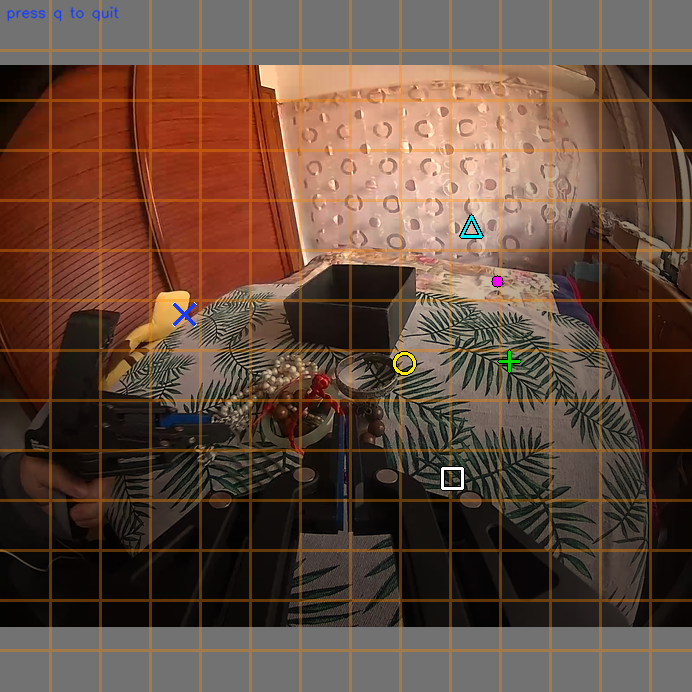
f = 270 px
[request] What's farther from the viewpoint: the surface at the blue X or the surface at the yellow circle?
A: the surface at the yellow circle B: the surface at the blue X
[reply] B: the surface at the blue X
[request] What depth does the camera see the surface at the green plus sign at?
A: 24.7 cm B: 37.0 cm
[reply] A: 24.7 cm
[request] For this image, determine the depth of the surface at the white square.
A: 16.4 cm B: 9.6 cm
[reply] A: 16.4 cm
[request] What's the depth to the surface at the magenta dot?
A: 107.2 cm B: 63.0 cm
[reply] A: 107.2 cm
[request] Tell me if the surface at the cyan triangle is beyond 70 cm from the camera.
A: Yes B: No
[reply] A: Yes
